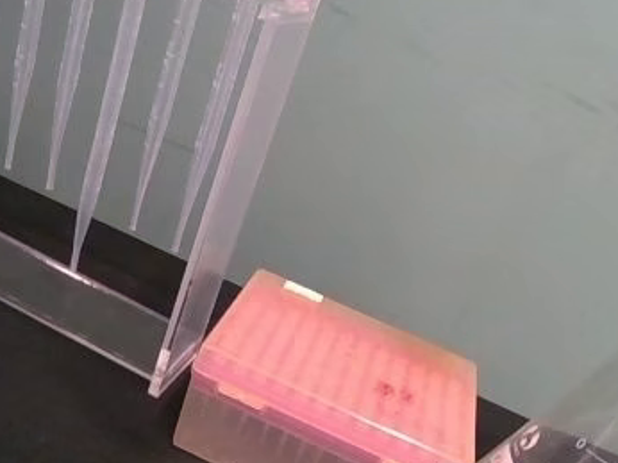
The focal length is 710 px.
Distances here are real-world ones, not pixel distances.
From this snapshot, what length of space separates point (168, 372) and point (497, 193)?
44.6 cm

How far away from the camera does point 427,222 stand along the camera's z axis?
709 millimetres

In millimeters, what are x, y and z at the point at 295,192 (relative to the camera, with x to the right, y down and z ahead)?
(-15, -40, 729)

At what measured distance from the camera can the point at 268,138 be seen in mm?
309

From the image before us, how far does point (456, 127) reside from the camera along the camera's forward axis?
2.202ft

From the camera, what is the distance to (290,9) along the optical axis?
0.262 meters

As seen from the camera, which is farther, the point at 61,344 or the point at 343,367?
the point at 61,344

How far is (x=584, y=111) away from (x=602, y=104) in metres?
0.015

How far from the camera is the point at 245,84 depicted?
0.262m

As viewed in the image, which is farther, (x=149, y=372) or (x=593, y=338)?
(x=593, y=338)

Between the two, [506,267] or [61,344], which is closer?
[61,344]

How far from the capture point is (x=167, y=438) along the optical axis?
0.982 ft

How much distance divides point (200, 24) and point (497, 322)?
41.8cm

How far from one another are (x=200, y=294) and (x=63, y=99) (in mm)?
106

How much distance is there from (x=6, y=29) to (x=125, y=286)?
18.81 inches

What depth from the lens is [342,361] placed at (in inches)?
12.03

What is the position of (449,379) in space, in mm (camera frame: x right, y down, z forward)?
(63, 67, 322)

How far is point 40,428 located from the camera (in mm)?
275

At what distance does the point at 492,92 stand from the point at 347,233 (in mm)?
192

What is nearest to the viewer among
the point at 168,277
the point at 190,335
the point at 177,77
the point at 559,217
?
the point at 177,77

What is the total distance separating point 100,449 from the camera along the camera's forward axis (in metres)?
0.279

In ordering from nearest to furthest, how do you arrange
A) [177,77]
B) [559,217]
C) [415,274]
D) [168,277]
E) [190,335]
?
[177,77] → [190,335] → [168,277] → [559,217] → [415,274]

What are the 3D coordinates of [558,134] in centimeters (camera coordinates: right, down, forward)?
(21.9, -8.4, 65.5)
